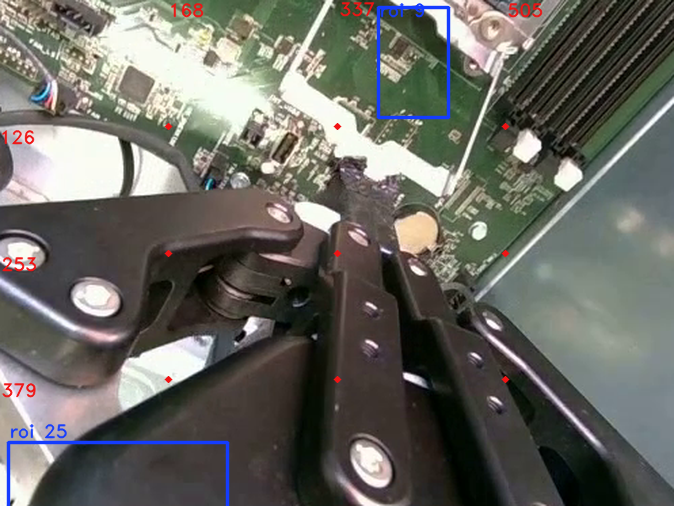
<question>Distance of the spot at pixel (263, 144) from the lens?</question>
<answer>208 mm</answer>
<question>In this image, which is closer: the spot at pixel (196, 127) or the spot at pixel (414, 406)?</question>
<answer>the spot at pixel (414, 406)</answer>
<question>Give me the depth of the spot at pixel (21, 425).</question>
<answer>63 mm</answer>
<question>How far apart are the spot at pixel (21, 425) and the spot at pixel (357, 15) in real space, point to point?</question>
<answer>165 mm</answer>
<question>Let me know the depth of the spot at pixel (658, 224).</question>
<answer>202 mm</answer>
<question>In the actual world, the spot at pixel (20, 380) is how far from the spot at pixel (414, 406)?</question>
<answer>58 mm</answer>
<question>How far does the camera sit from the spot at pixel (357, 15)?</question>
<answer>184 mm</answer>
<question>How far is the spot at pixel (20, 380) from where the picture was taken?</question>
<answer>65 mm</answer>
